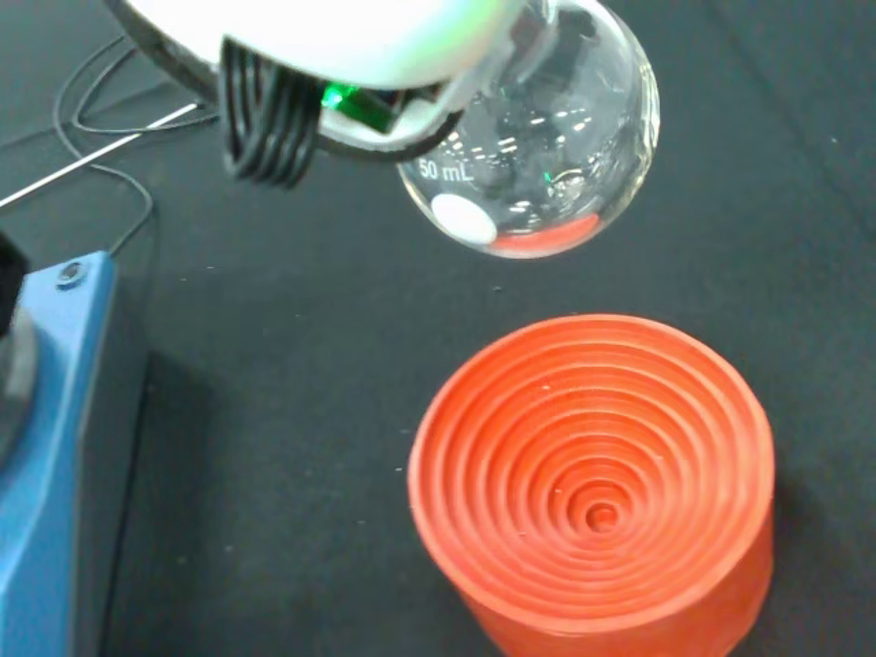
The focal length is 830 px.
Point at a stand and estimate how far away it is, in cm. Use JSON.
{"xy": [596, 493], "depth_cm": 25.8}
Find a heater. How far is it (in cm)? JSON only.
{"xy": [55, 451], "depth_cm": 27.2}
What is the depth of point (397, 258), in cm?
37.1
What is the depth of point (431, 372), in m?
0.324
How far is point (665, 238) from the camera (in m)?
0.335
